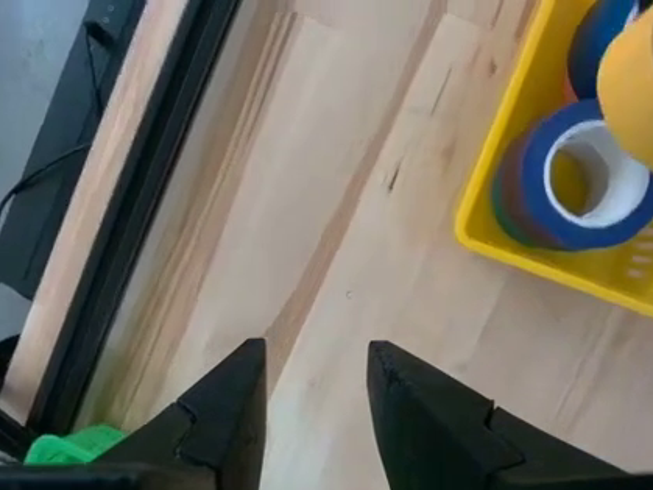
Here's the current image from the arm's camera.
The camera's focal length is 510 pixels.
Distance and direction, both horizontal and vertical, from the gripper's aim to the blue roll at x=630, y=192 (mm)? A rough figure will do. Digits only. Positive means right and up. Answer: 139, 20
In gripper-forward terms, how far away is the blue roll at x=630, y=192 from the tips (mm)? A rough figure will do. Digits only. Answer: 115
